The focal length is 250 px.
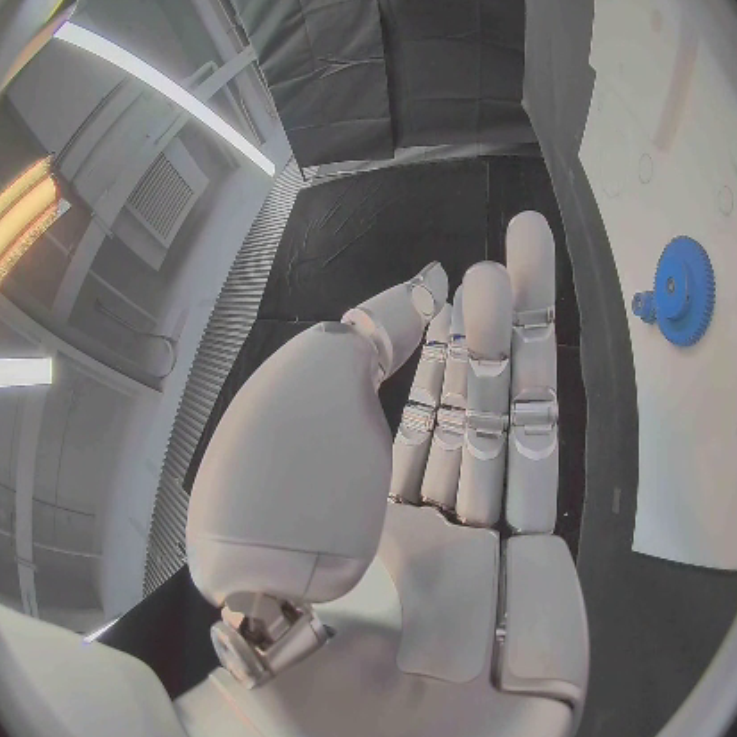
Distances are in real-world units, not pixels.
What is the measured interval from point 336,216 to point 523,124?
3.371 feet

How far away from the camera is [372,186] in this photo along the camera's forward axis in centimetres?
115.9

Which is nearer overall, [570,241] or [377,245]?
[570,241]

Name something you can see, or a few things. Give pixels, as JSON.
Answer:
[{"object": "blue gear", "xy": [680, 288]}]

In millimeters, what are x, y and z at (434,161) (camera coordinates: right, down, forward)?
(343, -865, 1070)

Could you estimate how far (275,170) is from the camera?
1690mm

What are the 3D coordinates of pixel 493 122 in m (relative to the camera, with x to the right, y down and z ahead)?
(0.590, -0.934, 0.838)

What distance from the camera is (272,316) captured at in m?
1.155

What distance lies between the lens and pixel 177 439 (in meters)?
1.186

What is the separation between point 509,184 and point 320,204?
100.3 centimetres

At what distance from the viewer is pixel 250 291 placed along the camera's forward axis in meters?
1.333

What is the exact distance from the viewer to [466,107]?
0.811 meters

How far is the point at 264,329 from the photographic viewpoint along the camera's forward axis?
1153mm

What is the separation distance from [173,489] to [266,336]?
0.905 metres

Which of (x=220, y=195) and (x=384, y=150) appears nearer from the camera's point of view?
(x=384, y=150)

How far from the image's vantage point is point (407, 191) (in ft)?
3.491

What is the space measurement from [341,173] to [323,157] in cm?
19.9

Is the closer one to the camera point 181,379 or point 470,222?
point 470,222
